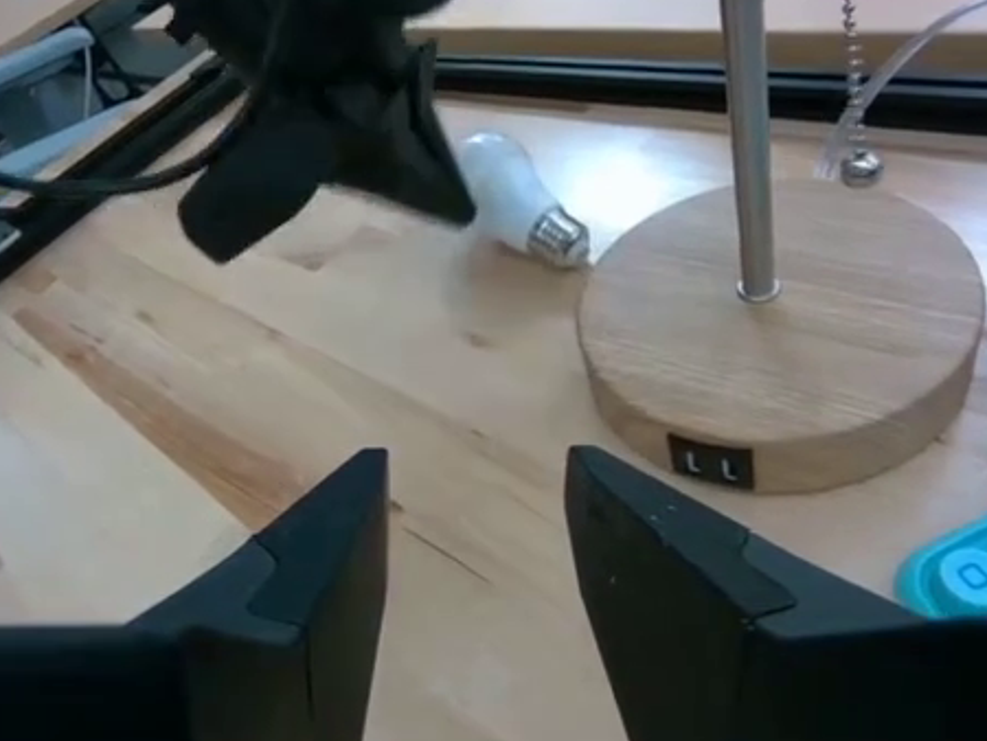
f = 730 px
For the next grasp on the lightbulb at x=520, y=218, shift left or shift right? Right.
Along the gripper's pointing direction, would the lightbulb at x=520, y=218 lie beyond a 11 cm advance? Yes.
